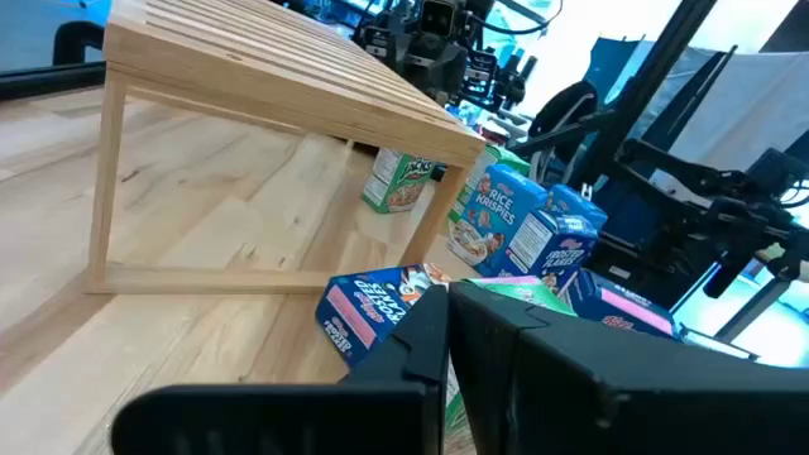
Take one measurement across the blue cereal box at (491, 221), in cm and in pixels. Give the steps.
Physical span ≈ 13.6 cm
Edge pixels: (465, 260), (523, 176)
Span in the image = √((523 - 465)² + (260 - 176)²) = 102 px
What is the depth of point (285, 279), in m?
0.35
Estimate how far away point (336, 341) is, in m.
0.31
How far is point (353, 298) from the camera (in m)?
0.30
